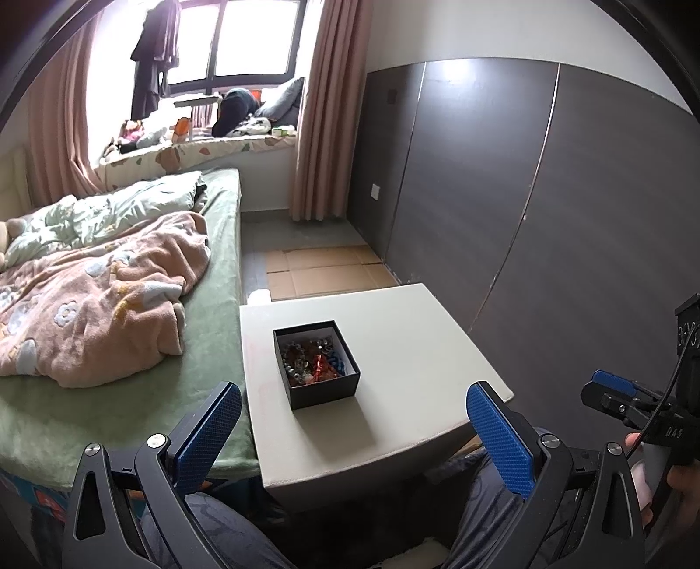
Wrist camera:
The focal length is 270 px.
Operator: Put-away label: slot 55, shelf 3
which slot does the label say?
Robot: The label says slot 55.
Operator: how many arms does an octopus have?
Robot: An octopus has eight arms.
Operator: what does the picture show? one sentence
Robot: It shows a bedroom with a bed, a bright window and a pale table holding an open box, with two blue-padded gripper jaws in the foreground.
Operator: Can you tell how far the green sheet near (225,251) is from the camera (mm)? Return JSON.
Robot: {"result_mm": 688}
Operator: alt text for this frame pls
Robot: Gripper view of a bedroom with a black box of small items on a pale table beside a bed.
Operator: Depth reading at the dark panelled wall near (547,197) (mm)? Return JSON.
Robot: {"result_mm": 578}
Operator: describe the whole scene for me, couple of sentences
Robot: A bedroom seen from a gripper camera, with an open black box of small colourful items on a pale low table. A bed with green and pink bedding is on the left, and a dark panelled wall is on the right. A window with pinkish curtains and a cluttered sill is at the back.
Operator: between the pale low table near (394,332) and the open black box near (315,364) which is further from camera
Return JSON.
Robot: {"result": "pale low table"}
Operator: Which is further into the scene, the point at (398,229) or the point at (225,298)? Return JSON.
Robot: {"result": "point at (398,229)"}
